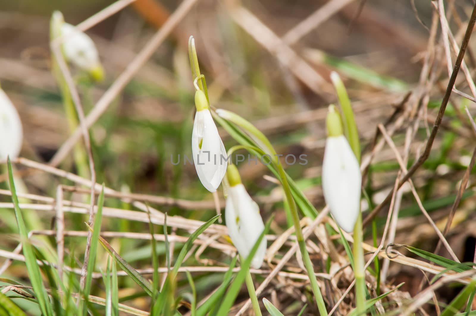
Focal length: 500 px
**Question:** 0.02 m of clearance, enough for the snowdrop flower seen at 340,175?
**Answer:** Yep

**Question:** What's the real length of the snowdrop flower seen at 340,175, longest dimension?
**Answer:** I make the snowdrop flower seen at 340,175 about 0.025 m.

